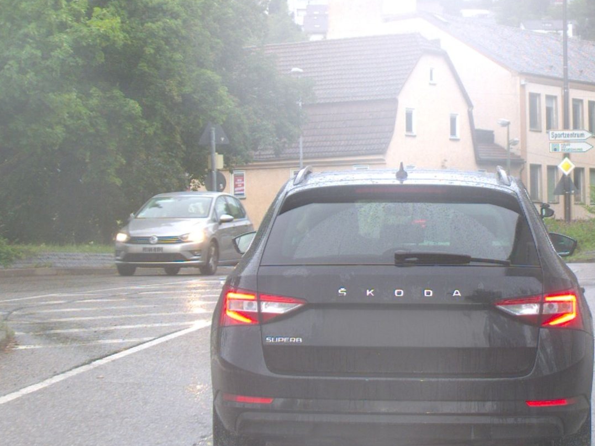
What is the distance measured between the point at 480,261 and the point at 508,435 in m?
0.71

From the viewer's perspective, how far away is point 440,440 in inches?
304

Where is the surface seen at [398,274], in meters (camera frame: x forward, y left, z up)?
(7.74, -0.41, -0.21)

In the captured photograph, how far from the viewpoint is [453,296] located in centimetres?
771

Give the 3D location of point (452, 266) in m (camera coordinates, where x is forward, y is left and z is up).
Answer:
(7.76, -0.64, -0.18)

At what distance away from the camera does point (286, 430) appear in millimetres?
7757

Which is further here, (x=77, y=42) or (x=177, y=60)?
(x=177, y=60)

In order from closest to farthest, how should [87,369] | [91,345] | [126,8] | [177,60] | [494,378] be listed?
[494,378] → [87,369] → [91,345] → [126,8] → [177,60]

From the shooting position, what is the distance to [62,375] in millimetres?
13174

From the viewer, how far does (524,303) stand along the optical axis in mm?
7707

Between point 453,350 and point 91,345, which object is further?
point 91,345

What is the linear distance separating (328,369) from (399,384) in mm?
341

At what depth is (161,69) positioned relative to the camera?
43.6 metres

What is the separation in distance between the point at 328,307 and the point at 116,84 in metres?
35.5

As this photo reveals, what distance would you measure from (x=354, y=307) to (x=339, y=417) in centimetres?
45

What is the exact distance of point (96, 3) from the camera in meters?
34.7

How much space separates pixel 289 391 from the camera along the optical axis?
7.81 metres

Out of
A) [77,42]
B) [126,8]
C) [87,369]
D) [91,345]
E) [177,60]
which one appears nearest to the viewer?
[87,369]

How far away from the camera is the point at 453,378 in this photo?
770cm

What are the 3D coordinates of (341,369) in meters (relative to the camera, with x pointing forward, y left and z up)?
(7.81, -0.18, -0.60)

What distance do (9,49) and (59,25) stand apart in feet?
3.29

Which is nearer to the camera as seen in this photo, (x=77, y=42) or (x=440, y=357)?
(x=440, y=357)

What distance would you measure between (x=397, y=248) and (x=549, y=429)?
3.13 ft
